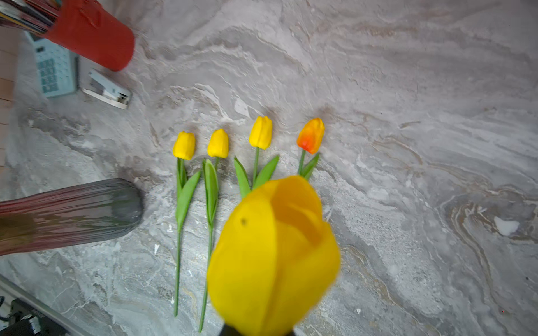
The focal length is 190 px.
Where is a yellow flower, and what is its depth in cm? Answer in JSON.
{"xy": [262, 128], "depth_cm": 27.2}
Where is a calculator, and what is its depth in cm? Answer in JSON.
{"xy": [57, 61], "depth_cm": 43.5}
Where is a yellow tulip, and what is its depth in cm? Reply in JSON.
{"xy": [217, 148], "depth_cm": 29.4}
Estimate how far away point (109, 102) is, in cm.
36.8
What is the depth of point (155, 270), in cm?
35.9
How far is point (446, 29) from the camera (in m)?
0.23
